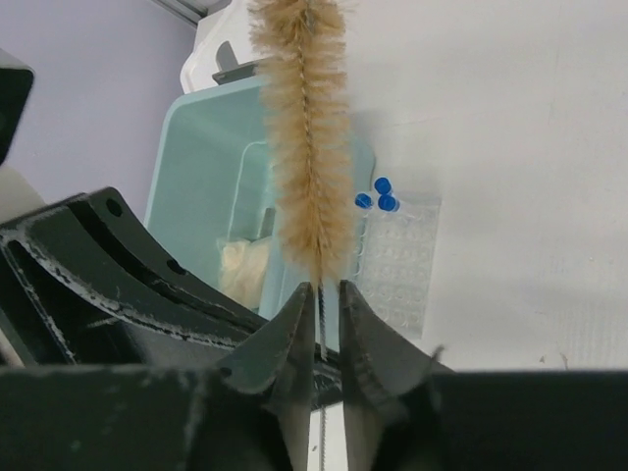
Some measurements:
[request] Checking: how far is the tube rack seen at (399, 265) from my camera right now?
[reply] about 41.3 cm
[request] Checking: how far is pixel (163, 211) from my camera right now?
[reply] about 46.6 cm
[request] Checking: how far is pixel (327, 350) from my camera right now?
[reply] about 16.5 cm
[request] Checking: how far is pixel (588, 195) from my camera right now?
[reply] about 31.8 cm
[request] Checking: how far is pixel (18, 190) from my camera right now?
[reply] about 16.6 cm
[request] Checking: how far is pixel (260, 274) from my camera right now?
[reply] about 48.9 cm
